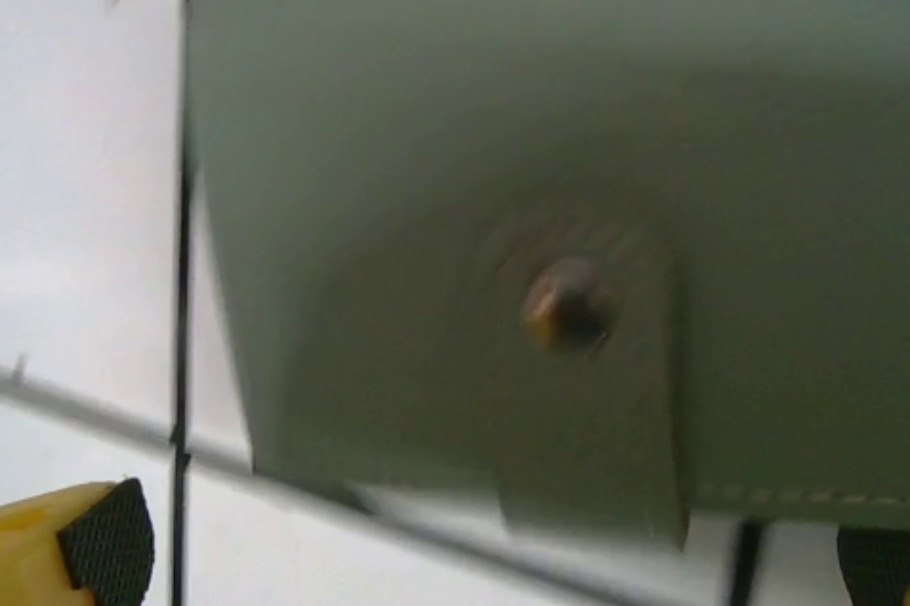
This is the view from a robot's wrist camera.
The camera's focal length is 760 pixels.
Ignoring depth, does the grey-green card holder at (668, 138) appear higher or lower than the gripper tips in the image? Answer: Higher
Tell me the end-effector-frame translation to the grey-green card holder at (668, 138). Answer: 0.7 inches right, 1.8 inches up, 0.3 inches forward
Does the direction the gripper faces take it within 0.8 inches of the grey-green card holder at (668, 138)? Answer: No
